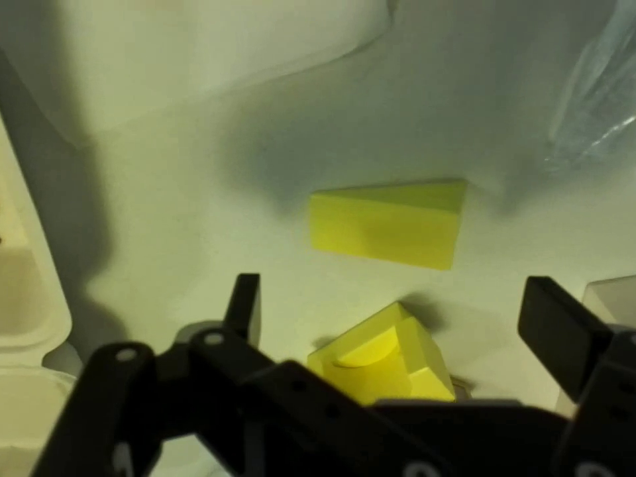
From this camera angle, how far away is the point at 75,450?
0.259 ft

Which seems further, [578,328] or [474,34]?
[474,34]

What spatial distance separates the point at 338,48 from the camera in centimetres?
16.5

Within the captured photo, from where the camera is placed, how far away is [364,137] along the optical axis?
0.188 meters

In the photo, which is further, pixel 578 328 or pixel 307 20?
pixel 307 20

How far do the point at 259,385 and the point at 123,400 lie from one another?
2.6 cm

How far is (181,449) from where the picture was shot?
0.313 m

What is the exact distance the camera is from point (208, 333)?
11.5 cm

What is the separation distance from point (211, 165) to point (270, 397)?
0.405ft

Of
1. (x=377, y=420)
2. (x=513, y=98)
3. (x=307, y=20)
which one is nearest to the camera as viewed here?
(x=377, y=420)

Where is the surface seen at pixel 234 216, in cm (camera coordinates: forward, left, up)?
(20.6, 3.6, 0.9)

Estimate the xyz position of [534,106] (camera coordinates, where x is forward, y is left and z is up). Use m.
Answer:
(0.186, -0.081, 0.049)

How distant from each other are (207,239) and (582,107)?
0.512 feet

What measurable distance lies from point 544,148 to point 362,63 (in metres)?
0.083

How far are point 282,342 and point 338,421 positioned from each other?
0.179 metres

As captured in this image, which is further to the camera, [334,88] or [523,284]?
[523,284]

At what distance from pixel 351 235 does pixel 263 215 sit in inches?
1.51

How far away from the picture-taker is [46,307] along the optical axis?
0.603 ft

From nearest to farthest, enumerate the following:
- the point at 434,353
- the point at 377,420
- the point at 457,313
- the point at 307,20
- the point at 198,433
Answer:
the point at 377,420 → the point at 198,433 → the point at 307,20 → the point at 434,353 → the point at 457,313

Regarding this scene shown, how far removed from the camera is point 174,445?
1.019ft

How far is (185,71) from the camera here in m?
0.167

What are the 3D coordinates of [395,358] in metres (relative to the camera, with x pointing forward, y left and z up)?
(0.236, -0.037, -0.058)

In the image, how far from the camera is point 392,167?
19.8 centimetres
